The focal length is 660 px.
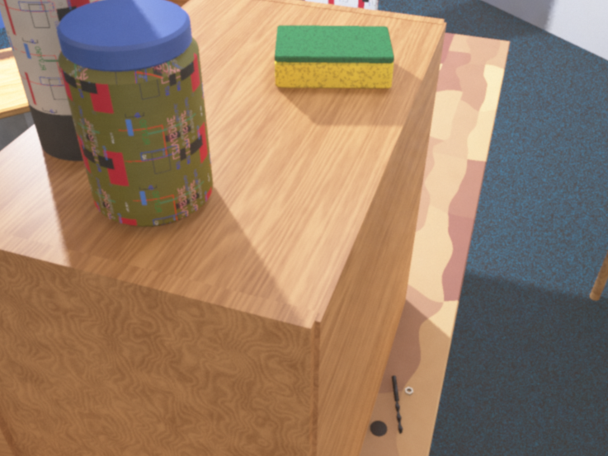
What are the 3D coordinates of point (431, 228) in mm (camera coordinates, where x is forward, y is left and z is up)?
(1107, -216, -1)

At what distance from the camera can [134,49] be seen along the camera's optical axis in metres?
0.358

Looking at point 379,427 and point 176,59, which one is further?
point 379,427

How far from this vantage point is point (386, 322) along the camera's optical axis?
0.760 meters

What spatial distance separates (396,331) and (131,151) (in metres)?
0.619

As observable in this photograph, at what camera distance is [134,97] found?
0.372m

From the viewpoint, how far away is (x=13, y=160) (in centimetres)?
49.9

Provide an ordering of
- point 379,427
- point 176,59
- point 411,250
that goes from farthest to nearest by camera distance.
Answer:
point 411,250
point 379,427
point 176,59

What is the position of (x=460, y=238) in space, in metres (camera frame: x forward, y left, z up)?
(1.087, -0.260, -0.018)

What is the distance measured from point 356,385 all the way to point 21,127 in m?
2.091

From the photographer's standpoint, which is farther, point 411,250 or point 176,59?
point 411,250

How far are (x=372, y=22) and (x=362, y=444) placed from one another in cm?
49.0

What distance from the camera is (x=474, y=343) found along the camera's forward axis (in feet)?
6.036

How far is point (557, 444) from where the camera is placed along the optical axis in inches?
62.87

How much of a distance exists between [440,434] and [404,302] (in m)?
0.786

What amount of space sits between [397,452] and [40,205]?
1.728 feet

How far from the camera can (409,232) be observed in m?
0.806

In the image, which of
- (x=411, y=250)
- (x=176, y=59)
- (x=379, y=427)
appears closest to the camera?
(x=176, y=59)

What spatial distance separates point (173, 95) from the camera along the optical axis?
0.383 meters

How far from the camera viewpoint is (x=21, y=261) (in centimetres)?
42.3

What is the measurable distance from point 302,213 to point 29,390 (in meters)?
0.274

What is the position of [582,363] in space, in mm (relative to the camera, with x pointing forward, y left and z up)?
(1787, -760, -370)
